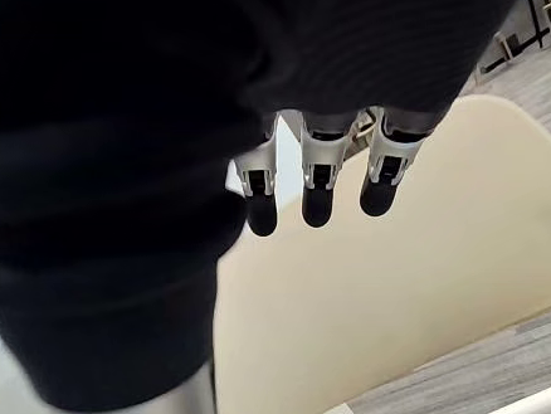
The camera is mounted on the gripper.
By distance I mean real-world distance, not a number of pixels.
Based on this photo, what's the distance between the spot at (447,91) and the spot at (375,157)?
Roughly 0.065m in a straight line.

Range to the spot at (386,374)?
Depth: 0.278m.

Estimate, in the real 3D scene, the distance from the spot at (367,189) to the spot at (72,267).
Best guess: 0.131m.

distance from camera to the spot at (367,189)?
Depth: 0.162m.

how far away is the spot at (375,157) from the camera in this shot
0.138m.

